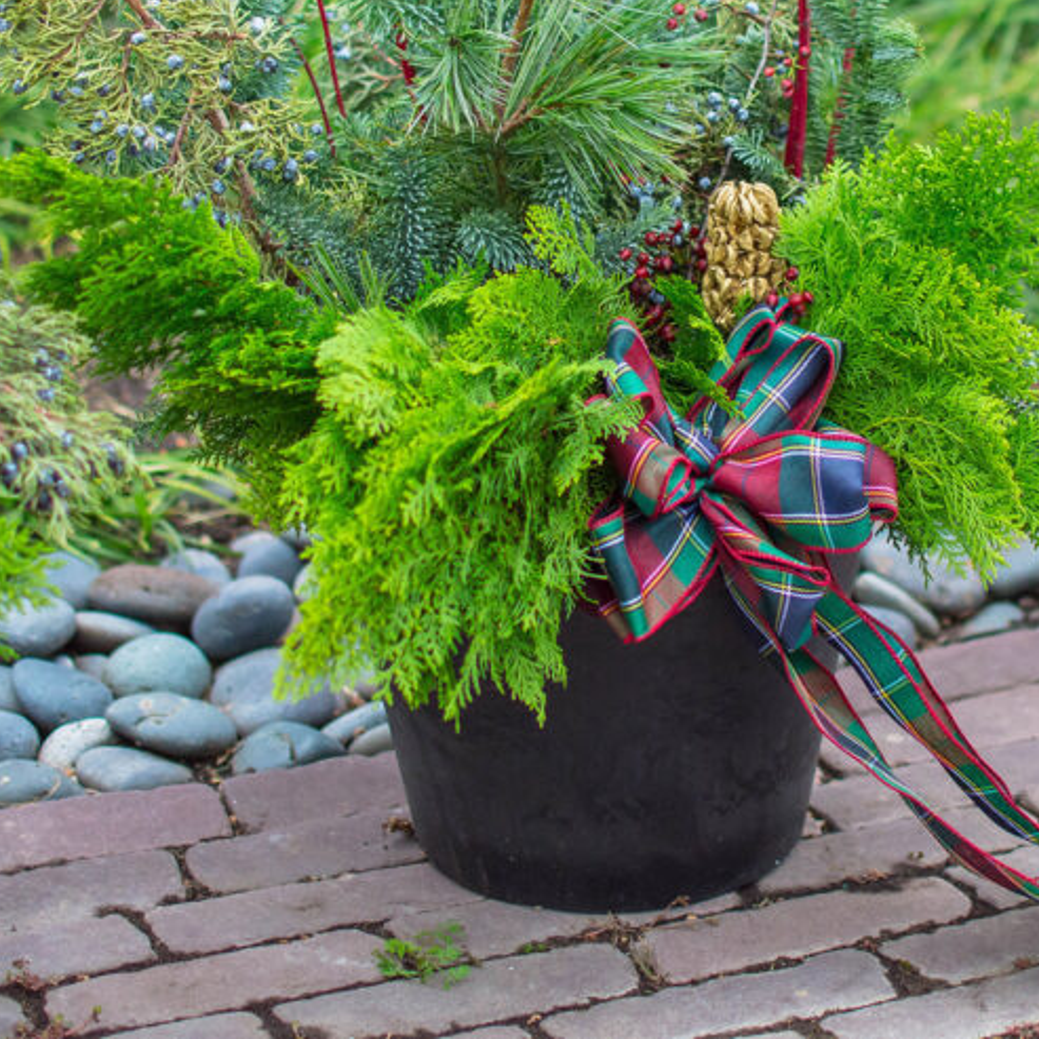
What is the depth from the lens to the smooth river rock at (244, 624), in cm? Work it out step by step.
Opposite edges: (193, 618), (292, 618)
Real span parallel to the image plane ~ 13.6 cm
Span in pixels = 292 - 193 = 99 px
Focal length ~ 1880 px
Distance from the camera = focal length * real span / span in pixels = 1880 * 13.6 / 99 = 258.3 cm
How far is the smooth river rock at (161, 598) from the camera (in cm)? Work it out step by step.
Opposite edges: (96, 577), (199, 608)
Real span parallel to the image plane ~ 15.0 cm
Span in pixels = sqrt((199 - 96)**2 + (608 - 577)**2) = 108 px
Distance from the camera = focal length * real span / span in pixels = 1880 * 15.0 / 108 = 261.1 cm
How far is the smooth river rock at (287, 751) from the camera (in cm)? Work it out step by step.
Opposite edges: (229, 765), (342, 746)
Real span parallel to the image plane ~ 14.4 cm
Span in pixels = sqrt((342 - 229)**2 + (765 - 746)**2) = 115 px
Distance from the camera = focal length * real span / span in pixels = 1880 * 14.4 / 115 = 235.4 cm
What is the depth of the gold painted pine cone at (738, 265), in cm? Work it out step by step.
Opposite edges: (737, 181), (729, 331)
Real span parallel to the image plane ~ 15.1 cm
Span in pixels = sqrt((737 - 729)**2 + (331 - 181)**2) = 150 px
Distance from the camera = focal length * real span / span in pixels = 1880 * 15.1 / 150 = 189.3 cm
